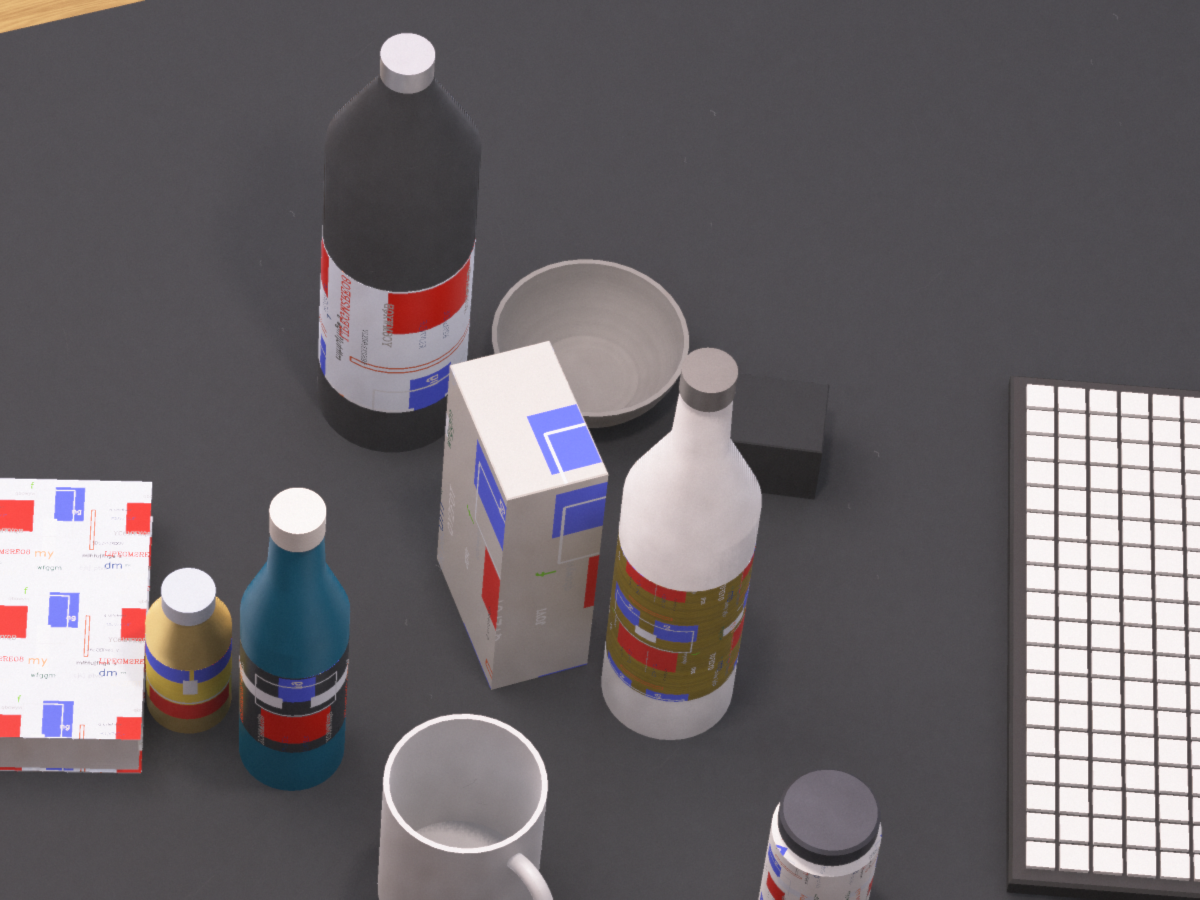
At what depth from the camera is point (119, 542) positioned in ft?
9.378

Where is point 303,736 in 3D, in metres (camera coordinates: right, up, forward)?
(-0.165, -0.159, 2.765)

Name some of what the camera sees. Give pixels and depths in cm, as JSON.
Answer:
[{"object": "bottle", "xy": [188, 654], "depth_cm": 276.5}]

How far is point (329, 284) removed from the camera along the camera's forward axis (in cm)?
285.9

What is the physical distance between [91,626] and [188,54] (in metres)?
0.462

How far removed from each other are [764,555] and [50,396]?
1.429 ft

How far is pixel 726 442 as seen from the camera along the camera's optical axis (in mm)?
2663

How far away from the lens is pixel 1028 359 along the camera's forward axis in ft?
9.923

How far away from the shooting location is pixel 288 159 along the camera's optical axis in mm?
3080

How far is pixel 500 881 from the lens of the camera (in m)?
2.697

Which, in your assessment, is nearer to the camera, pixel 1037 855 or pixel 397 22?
pixel 1037 855

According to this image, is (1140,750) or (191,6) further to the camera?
(191,6)

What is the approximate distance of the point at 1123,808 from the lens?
282.1 cm

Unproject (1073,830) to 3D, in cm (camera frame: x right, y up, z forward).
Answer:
(26.7, -21.5, 280.7)

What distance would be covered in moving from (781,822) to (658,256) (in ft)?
1.599

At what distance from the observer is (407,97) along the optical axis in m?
2.734

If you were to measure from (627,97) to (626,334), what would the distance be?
0.196 m
